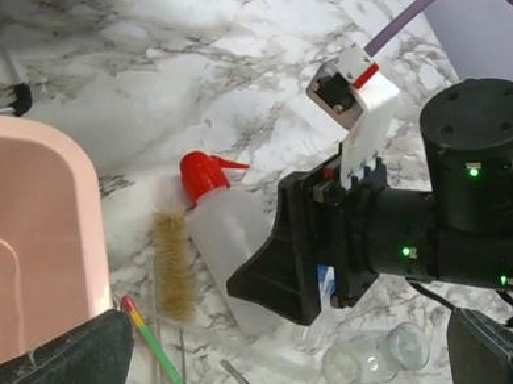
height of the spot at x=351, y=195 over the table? 162 mm
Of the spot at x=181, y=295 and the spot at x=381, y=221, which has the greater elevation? the spot at x=381, y=221
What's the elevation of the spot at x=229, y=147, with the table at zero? 0 mm
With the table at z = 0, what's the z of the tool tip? 275 mm
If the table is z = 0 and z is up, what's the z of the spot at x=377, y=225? 165 mm
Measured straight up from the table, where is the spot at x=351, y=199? 161 mm
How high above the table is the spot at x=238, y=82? 0 mm
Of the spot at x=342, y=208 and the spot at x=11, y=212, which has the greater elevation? the spot at x=342, y=208
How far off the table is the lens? 394 mm
